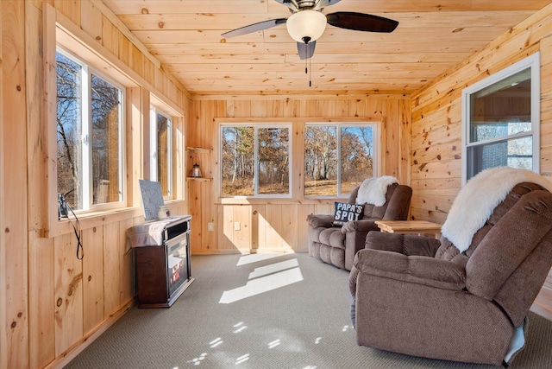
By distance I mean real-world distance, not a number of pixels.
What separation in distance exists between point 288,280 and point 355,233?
0.93 metres

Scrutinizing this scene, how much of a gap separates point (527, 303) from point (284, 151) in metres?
3.27

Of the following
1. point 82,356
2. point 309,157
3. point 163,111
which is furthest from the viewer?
point 309,157

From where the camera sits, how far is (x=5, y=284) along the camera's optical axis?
4.14 ft

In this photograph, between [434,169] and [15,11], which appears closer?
[15,11]

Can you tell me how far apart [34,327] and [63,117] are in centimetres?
128

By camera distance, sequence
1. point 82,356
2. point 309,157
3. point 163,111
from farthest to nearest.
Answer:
point 309,157 > point 163,111 > point 82,356

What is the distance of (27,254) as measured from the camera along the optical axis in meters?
1.38

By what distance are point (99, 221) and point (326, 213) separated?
3042 mm

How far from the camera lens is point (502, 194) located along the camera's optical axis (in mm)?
1593

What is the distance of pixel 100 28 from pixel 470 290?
3004 millimetres

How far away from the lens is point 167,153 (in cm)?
364

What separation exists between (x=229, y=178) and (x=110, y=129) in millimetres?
2080

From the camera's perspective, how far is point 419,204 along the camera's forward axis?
3.97m

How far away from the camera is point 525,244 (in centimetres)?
135

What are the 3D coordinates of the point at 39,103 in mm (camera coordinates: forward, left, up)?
(1450, 1296, 444)

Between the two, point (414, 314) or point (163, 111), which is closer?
point (414, 314)

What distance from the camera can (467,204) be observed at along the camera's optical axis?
1.76m

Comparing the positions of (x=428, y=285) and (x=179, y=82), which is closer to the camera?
(x=428, y=285)

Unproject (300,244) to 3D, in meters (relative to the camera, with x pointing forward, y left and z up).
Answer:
(4.12, -0.38, -0.94)

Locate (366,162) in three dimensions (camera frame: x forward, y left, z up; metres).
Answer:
(4.27, -1.47, 0.36)

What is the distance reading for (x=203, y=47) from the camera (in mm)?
2686

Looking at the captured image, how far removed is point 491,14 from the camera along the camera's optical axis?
220cm
